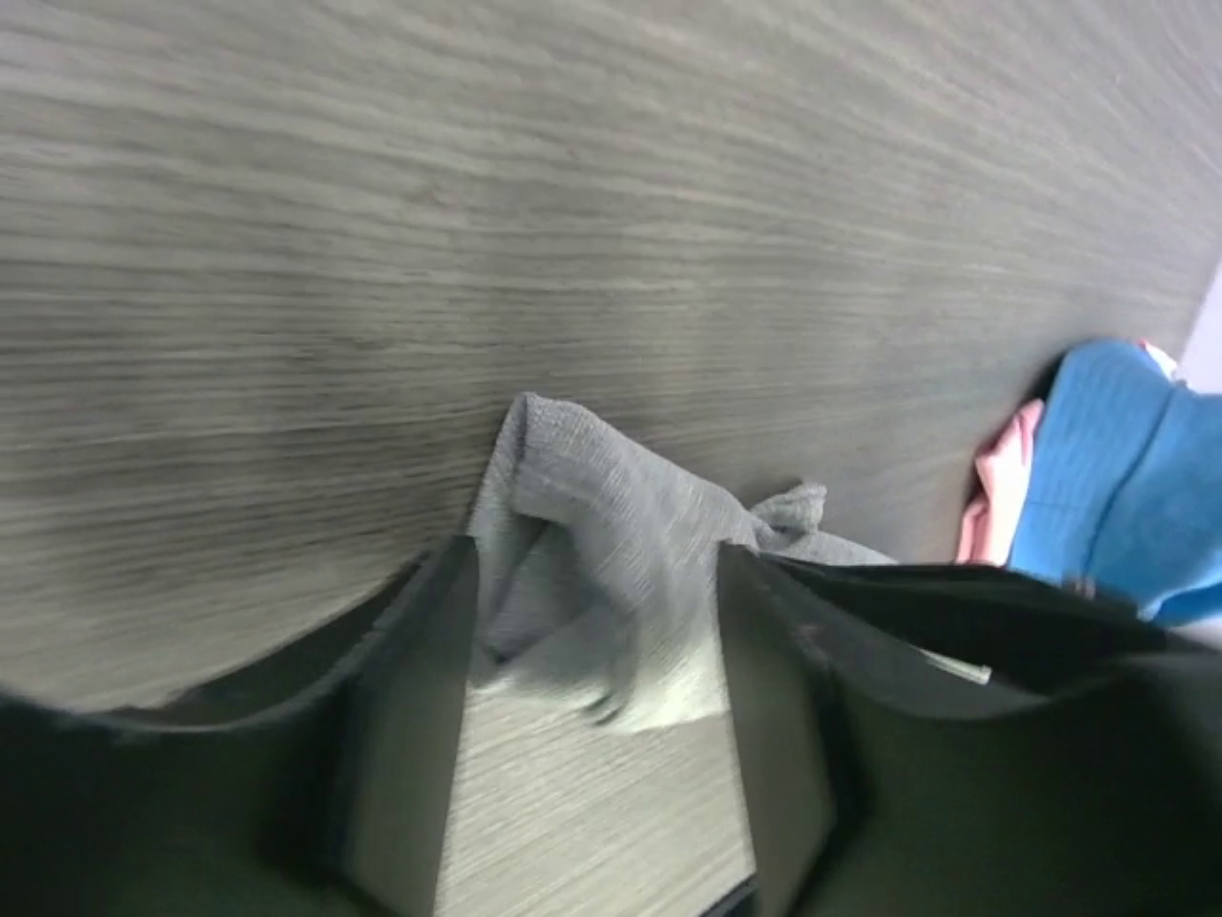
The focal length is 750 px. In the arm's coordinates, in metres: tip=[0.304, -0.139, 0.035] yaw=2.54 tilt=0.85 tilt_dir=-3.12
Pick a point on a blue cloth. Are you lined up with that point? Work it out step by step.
Blue cloth: pixel (1121, 511)
Spot straight below the gripper: (542, 524)
Offset right in the picture ≈ 0.328 m
Offset up in the picture ≈ -0.096 m
Picture right, in the arm's axes = (cos(yaw), sin(yaw)) = (cos(2.54), sin(2.54)) = (-0.824, 0.566)
Picture up, in the arm's axes = (-sin(yaw), cos(yaw)) = (-0.566, -0.824)
Move = offset right * picture right + offset up * picture up = 0.328 * (-0.824, 0.566) + (-0.096) * (-0.566, -0.824) = (-0.216, 0.265) m
Target = tip + move = (0.304, -0.139) + (-0.216, 0.265) = (0.088, 0.126) m
Length of the move = sqrt((-0.216)^2 + 0.265^2) = 0.342 m
Lined up (within 0.02 m)? 0.342 >= 0.02, so no
